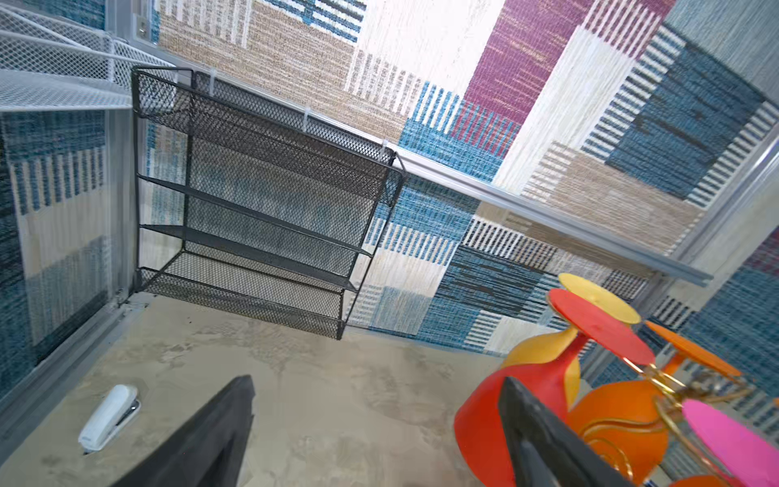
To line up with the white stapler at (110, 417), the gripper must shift left.
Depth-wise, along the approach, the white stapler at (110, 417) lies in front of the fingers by 13.5 centimetres.
